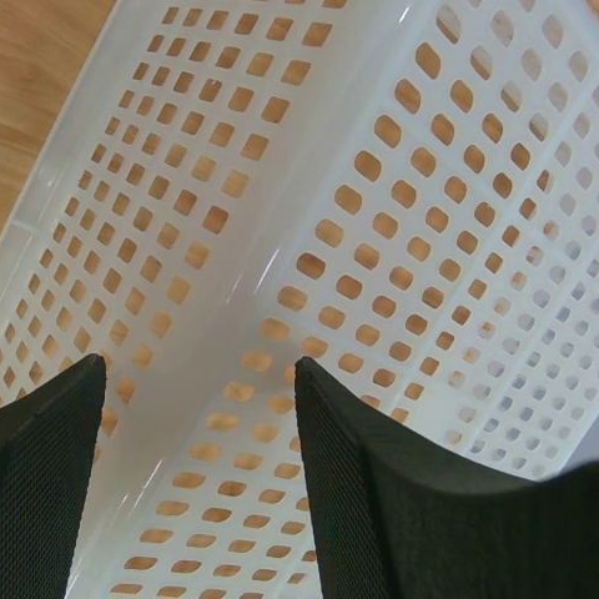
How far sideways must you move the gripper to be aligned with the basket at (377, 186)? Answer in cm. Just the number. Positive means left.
-4.8
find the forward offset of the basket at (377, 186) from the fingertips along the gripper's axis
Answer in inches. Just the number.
1.3
